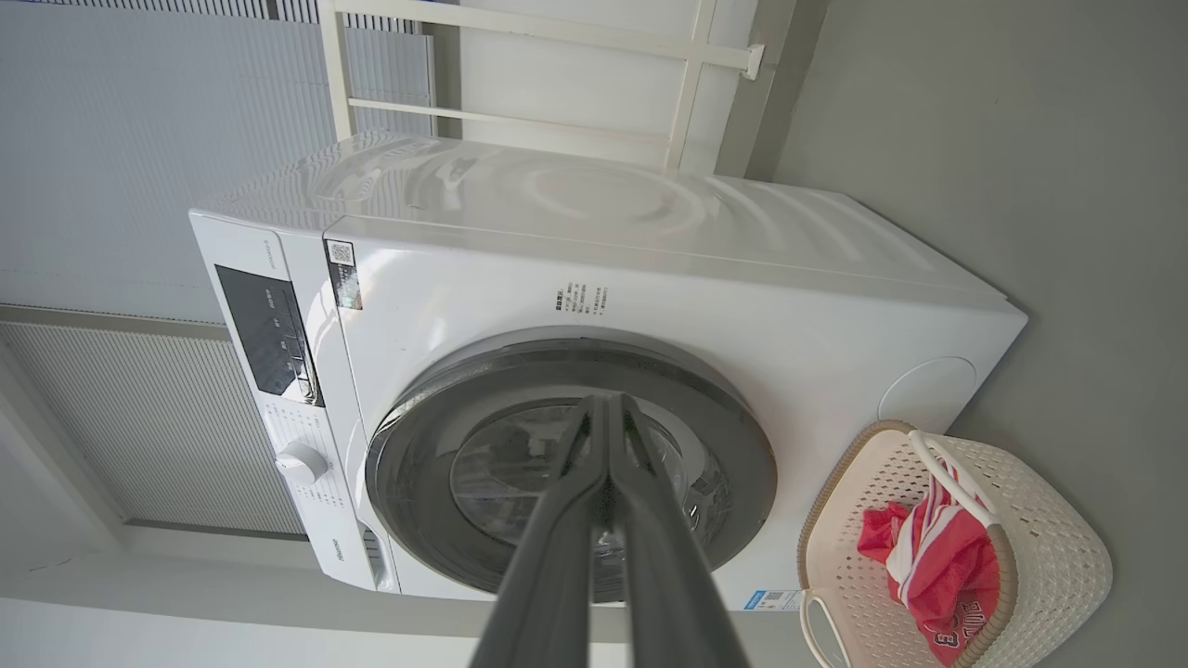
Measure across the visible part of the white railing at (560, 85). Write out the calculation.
True size ≈ 85.4 cm
Edges: (329, 85), (697, 85)
Size in the image = 697 − 329 = 368 px
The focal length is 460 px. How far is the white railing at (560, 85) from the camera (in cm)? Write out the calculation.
Distance from the camera = focal length × true size / size in the image = 460 × 85.4 / 368 = 106.8 cm
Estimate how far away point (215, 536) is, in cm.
208.8
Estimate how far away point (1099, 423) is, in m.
0.396
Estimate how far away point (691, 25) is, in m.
1.161
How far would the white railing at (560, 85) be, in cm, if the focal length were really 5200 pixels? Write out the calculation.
Distance from the camera = focal length × true size / size in the image = 5200 × 85.4 / 368 = 1206.7 cm
